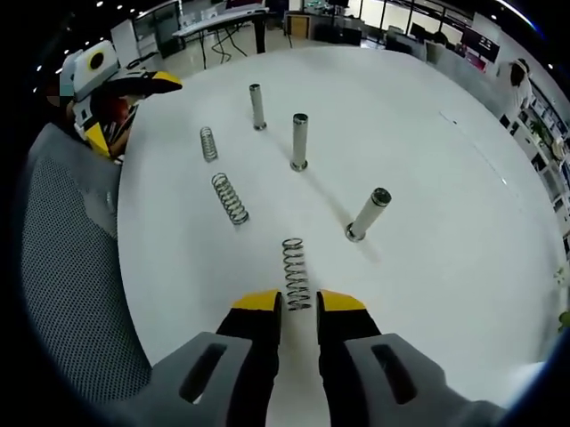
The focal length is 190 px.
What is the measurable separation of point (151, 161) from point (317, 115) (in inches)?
9.28

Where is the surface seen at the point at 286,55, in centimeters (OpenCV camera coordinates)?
(-1.6, -42.6, 38.9)

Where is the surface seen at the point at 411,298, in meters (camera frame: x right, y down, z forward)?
(0.096, 0.071, 0.117)

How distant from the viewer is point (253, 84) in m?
0.167

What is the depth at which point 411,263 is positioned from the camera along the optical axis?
13.2cm

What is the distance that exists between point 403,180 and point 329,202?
91 mm

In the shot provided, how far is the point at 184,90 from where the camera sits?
1.014 feet

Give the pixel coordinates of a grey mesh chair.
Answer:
(72, 267)

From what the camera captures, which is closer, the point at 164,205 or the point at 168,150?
the point at 164,205

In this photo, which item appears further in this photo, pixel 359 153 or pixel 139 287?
pixel 359 153

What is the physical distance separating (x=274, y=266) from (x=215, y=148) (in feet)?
0.501

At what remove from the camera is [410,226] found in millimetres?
148

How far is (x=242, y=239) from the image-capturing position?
0.480 feet

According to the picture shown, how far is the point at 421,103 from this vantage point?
27.9 cm

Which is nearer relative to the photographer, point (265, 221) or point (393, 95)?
point (265, 221)

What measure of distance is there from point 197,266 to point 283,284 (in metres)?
0.072

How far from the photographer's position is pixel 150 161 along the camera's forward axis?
0.654ft

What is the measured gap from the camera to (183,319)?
0.368 feet
